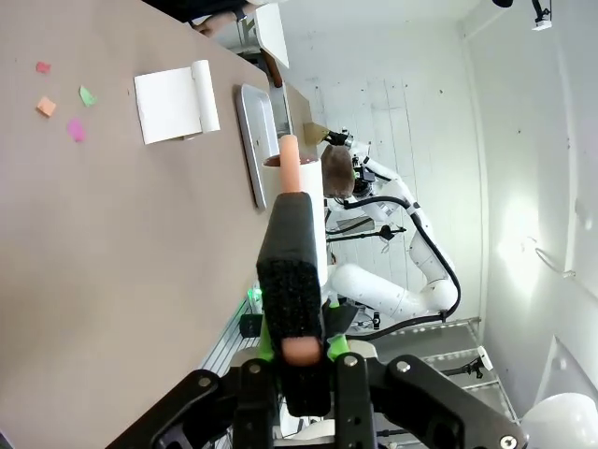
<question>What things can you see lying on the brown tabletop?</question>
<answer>Small paper scraps, white paper, a tray</answer>
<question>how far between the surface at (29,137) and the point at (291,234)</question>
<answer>I get 296 mm.</answer>
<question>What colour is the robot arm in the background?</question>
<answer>White, with black parts</answer>
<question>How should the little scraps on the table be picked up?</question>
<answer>Gently pinch them one at a time</answer>
